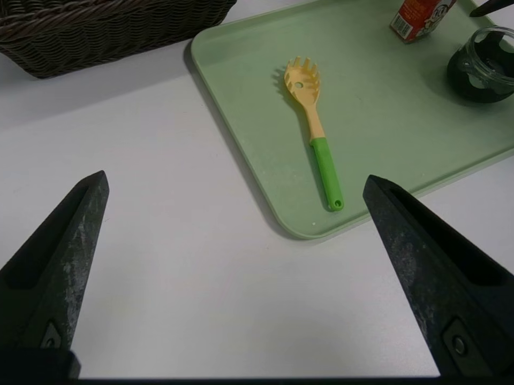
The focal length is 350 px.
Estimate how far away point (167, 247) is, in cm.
31.3
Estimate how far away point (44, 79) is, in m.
0.37
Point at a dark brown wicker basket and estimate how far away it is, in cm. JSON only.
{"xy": [60, 36], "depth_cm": 31.0}
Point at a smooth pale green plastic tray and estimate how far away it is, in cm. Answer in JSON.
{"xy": [412, 135], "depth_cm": 37.4}
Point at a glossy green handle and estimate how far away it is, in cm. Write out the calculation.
Pixel: (319, 143)
Edge pixels: (317, 138), (338, 210)
Size in pixels = sqrt((338 - 317)^2 + (210 - 138)^2) = 75 px
True size: about 7.5 cm
Distance = focal length * true size / size in pixels = 350 * 7.5 / 75 = 35.0 cm
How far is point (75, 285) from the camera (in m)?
0.09
